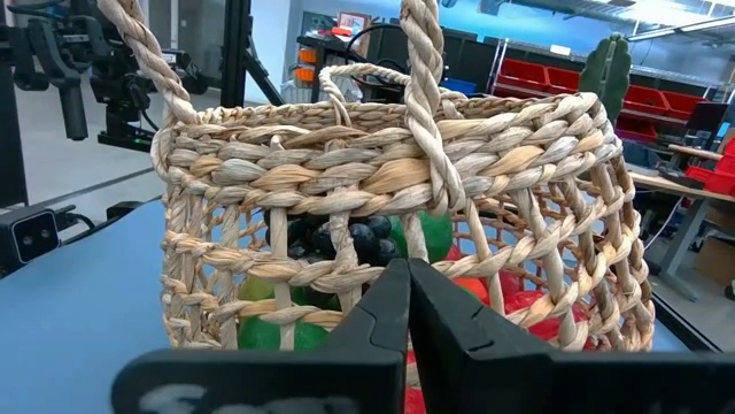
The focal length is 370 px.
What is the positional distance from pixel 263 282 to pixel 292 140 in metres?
0.053

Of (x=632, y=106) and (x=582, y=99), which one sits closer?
(x=582, y=99)

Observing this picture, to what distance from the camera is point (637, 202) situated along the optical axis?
2.793 meters

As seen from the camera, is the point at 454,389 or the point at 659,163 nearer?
the point at 454,389

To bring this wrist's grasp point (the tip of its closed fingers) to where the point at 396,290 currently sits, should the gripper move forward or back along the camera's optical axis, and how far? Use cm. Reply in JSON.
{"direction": "back", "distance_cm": 2.7}

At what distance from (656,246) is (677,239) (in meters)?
0.243

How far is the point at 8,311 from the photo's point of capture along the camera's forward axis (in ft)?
0.985

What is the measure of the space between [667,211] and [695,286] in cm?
57.8

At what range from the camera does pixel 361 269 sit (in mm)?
124

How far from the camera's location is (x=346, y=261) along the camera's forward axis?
0.412 feet

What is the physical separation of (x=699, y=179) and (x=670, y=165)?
944 millimetres

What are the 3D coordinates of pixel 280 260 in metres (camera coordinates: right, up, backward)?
(-0.031, -0.018, -0.130)

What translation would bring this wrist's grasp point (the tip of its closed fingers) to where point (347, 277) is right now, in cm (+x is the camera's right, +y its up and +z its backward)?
(-1.8, -0.4, -1.3)

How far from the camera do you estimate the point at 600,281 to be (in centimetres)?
14.9

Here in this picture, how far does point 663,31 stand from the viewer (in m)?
4.208

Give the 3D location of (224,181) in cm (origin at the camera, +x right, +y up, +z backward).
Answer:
(-5.6, 1.1, -14.3)

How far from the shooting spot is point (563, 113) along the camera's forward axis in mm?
151

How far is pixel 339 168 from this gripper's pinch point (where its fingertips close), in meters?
0.043

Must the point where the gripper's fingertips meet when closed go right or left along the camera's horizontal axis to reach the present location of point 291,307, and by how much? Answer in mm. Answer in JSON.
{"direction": "left", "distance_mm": 38}

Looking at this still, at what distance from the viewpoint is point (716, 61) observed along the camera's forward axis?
4079 millimetres

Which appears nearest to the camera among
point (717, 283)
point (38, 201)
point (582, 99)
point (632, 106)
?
point (582, 99)

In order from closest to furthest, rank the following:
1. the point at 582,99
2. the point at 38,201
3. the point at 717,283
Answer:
the point at 582,99 → the point at 38,201 → the point at 717,283

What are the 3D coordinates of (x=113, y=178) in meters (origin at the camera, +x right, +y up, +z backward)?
(-1.827, 0.213, -2.631)

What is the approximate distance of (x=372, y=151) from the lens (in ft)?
0.425

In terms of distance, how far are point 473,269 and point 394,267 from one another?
3.8cm

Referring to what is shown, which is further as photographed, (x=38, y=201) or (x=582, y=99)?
(x=38, y=201)

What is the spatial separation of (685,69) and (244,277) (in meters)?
5.668
